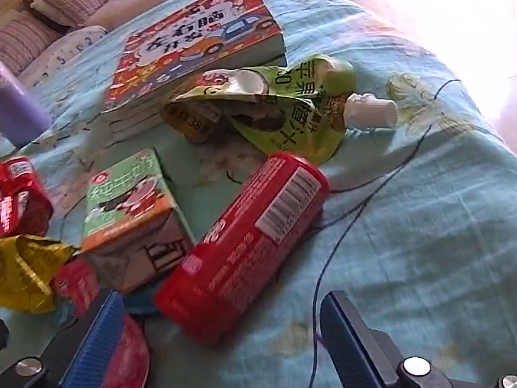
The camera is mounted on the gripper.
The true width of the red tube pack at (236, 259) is 1.3 inches.
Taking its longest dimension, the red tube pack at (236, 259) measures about 3.5 inches.
